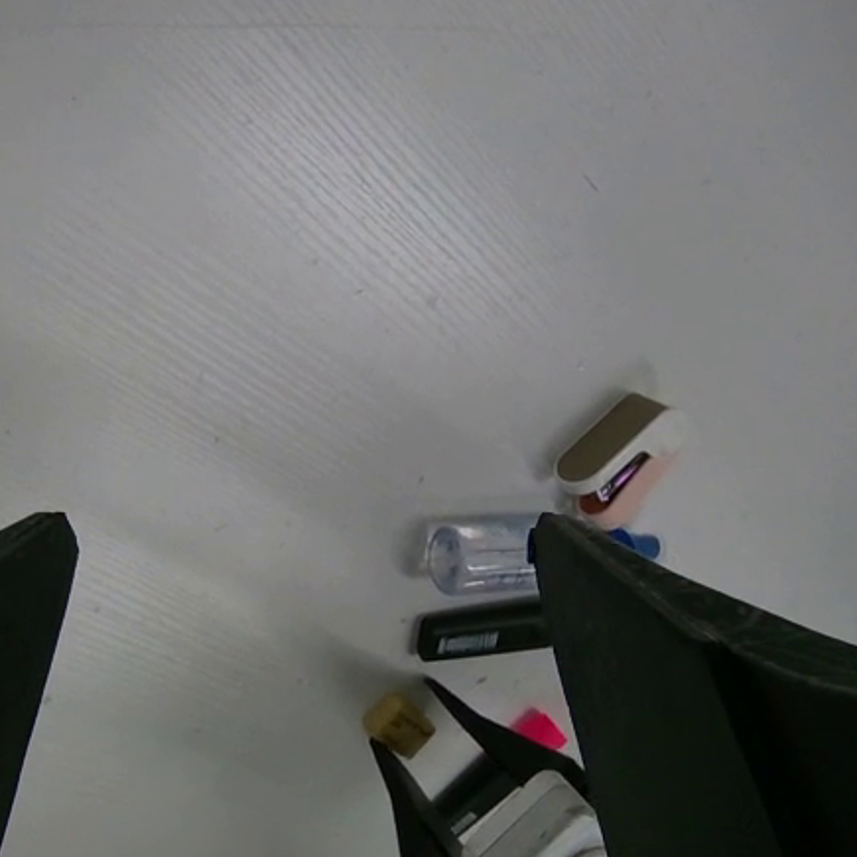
(1) What's the range from the camera to the tan block?
a. 662 millimetres b. 379 millimetres c. 1157 millimetres
Solution: b
(2) What's the range from the camera to the black highlighter?
a. 380 millimetres b. 183 millimetres c. 548 millimetres d. 264 millimetres
Solution: a
(3) What's the range from the camera to the stapler?
a. 242 millimetres b. 356 millimetres
Solution: b
(4) What's the left-right separation from the fingertips to the stapler?
a. left by 138 millimetres b. right by 138 millimetres
Solution: b
(5) Does reaching the tan block mean moving the hand left or right?
a. left b. right
Solution: b
